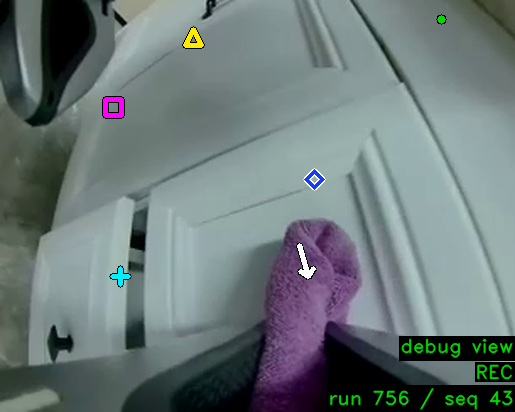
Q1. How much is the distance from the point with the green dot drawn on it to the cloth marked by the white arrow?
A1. 21.1 cm.

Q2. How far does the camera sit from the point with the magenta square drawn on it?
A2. 38.6 cm.

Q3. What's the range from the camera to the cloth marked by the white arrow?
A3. 10.3 cm.

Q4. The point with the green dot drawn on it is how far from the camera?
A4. 13.5 cm.

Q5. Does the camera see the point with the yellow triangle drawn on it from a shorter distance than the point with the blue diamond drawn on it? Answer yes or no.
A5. No.

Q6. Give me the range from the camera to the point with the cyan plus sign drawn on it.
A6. 21.2 cm.

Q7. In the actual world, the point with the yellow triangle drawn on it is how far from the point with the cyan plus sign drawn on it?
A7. 32.0 cm.

